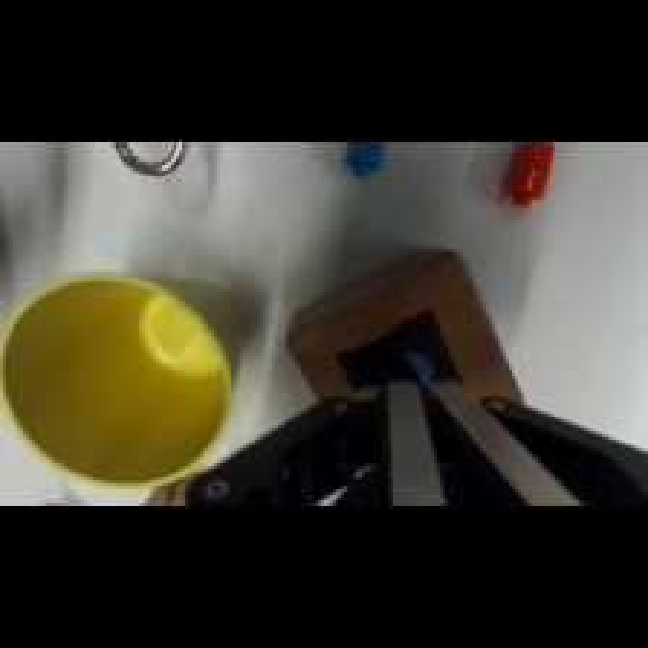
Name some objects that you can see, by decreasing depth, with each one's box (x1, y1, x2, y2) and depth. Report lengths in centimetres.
yellow cup: [0, 275, 243, 489], 17.1 cm
wooden block: [286, 252, 521, 402], 15.9 cm
metal ring: [113, 142, 188, 176], 13.8 cm

